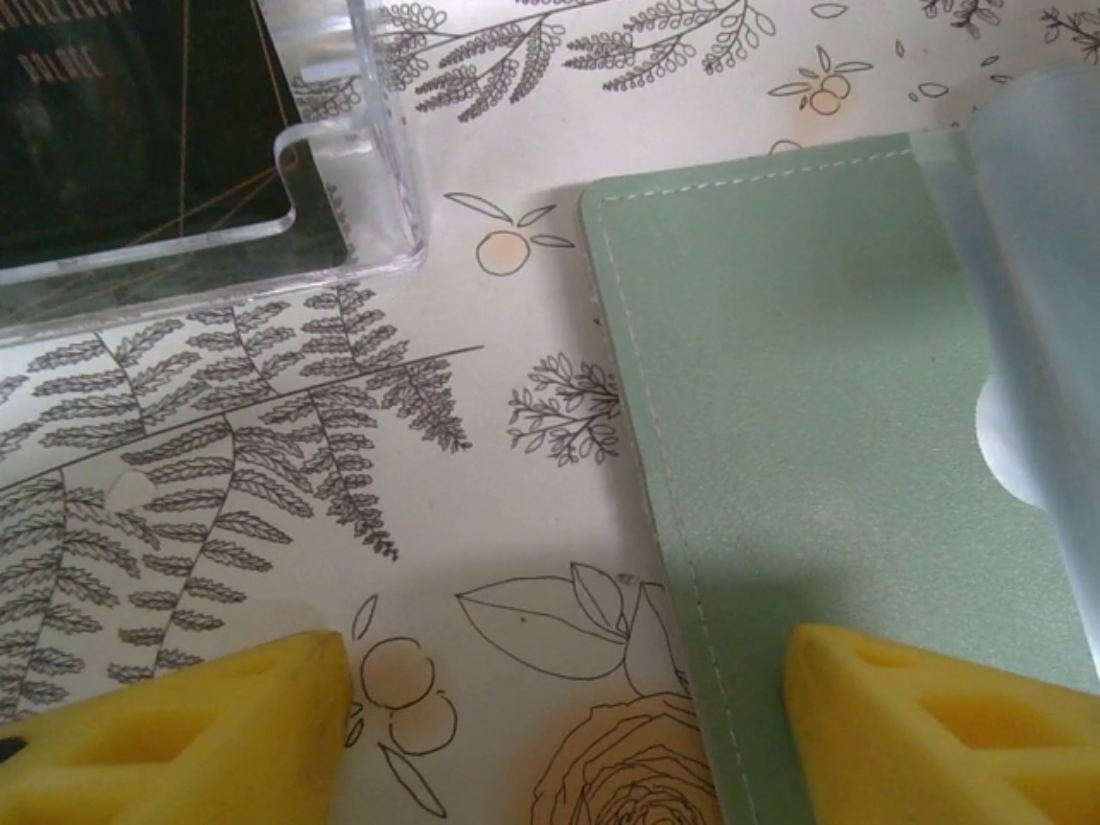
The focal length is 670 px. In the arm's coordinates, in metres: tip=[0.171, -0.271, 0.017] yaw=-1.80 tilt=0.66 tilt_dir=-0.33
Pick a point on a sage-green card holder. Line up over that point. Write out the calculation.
Sage-green card holder: pixel (796, 330)
Where the gripper would land: (565, 653)
Gap right in the image ≈ 0.037 m
Gap up in the image ≈ 0.049 m
Image right, in the arm's axes = (cos(yaw), sin(yaw)) = (cos(-1.80), sin(-1.80)) = (-0.227, -0.974)
Image up, in the arm's axes = (-sin(yaw), cos(yaw)) = (0.974, -0.227)
Move = gap right × image right + gap up × image up = 0.037 × (-0.227, -0.974) + 0.049 × (0.974, -0.227) = (0.039, -0.047) m
Target = tip + move = (0.171, -0.271) + (0.039, -0.047) = (0.210, -0.318) m
Distance to move = √(0.039² + (-0.047)²) = 0.061 m
Lined up to begin with (within 0.02 m)? 0.061 ≥ 0.02, so no
